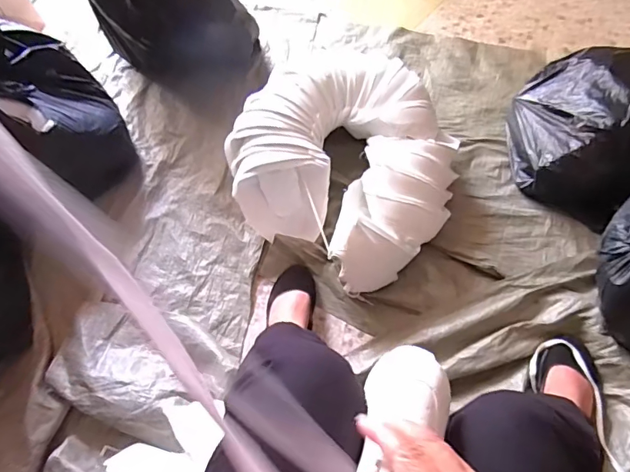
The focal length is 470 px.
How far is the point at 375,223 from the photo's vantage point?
0.864m

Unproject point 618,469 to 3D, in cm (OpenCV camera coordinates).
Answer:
(46.3, 35.6, 69.3)

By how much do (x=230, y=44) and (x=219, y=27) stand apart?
0.046 m

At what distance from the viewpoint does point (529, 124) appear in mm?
1010

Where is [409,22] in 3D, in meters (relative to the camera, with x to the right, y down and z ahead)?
(0.278, -0.625, 1.355)

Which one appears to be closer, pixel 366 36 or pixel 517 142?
pixel 517 142

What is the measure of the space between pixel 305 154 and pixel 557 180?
52.6 centimetres

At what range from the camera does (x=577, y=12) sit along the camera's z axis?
1325 millimetres

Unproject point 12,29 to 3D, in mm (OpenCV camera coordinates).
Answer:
(-636, -435, 1007)

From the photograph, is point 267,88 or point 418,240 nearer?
point 418,240

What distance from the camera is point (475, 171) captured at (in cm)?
105.8

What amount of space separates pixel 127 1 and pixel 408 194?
0.762 m

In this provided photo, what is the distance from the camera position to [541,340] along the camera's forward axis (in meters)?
0.831

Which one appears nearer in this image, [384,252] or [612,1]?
[384,252]

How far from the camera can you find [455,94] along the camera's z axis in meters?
1.190

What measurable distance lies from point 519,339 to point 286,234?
1.629 ft

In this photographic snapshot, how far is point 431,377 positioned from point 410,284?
1.810 feet

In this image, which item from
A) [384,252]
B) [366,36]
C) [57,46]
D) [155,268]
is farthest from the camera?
[366,36]

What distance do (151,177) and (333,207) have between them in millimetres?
448

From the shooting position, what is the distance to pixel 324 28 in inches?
54.26

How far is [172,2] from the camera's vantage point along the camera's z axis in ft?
3.532

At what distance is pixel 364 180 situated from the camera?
931mm

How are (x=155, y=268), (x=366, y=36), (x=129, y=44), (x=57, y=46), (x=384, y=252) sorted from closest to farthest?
(x=384, y=252), (x=155, y=268), (x=57, y=46), (x=129, y=44), (x=366, y=36)
